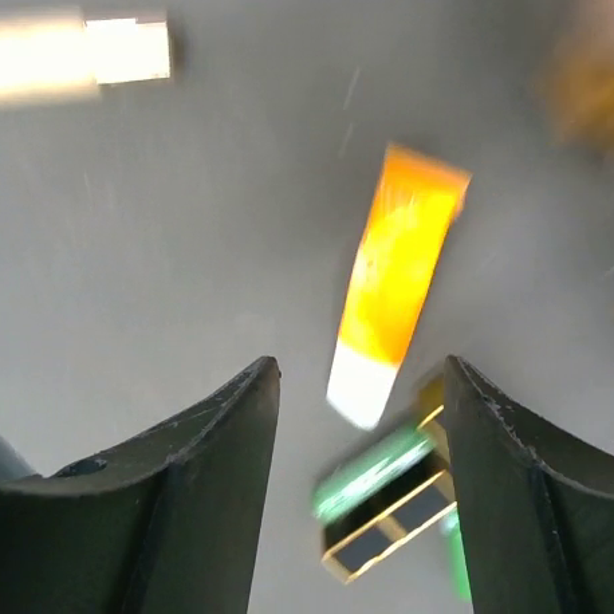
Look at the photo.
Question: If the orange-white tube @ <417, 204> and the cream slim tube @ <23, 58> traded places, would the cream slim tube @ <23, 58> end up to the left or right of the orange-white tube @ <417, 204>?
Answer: Right

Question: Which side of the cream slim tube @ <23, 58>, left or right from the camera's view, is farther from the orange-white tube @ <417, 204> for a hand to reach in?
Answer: Left

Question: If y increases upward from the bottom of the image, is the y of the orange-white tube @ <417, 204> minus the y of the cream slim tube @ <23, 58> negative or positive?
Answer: Negative

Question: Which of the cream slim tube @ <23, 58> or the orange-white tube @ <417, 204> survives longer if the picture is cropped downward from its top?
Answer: The orange-white tube

